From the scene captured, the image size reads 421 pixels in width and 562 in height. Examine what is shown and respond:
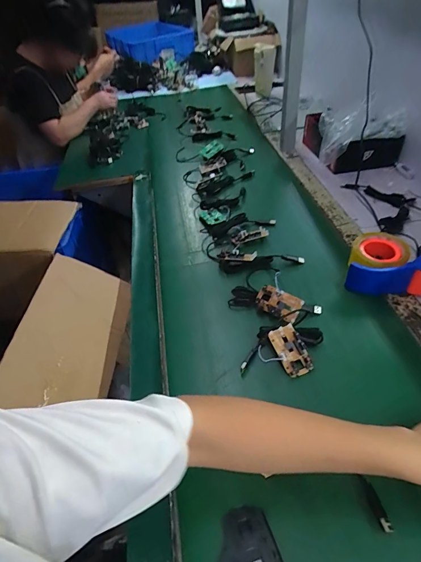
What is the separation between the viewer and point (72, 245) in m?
1.110

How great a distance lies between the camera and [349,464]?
345 mm

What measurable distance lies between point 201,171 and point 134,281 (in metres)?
0.482

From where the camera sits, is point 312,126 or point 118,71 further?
point 118,71

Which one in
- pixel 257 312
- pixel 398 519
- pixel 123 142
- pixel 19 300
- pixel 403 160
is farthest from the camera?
pixel 123 142

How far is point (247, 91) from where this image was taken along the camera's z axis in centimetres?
159.1

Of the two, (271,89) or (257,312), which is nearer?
(257,312)

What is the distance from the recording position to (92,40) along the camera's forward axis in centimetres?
153.8

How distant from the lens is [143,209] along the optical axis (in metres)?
0.919

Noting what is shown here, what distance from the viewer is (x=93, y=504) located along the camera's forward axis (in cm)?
24.8

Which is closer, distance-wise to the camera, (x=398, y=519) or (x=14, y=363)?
(x=398, y=519)

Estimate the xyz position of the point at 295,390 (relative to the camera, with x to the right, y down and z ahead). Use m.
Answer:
(0.129, 0.167, 0.519)

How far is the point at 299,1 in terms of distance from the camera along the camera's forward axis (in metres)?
0.859

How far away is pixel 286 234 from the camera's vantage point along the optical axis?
30.71 inches

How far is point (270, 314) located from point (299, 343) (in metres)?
0.079

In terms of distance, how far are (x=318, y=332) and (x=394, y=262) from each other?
200 mm

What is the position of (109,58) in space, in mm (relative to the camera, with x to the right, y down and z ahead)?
(-622, -1371, 2104)

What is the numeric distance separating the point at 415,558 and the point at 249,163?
3.193ft

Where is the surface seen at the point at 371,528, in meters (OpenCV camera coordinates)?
(0.179, 0.275, 0.379)

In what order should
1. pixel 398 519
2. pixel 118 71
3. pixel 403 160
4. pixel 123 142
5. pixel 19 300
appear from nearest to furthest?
1. pixel 398 519
2. pixel 19 300
3. pixel 403 160
4. pixel 123 142
5. pixel 118 71

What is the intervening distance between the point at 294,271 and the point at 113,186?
693 millimetres

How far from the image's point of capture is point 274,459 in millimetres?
347

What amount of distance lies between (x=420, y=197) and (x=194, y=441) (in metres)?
0.862
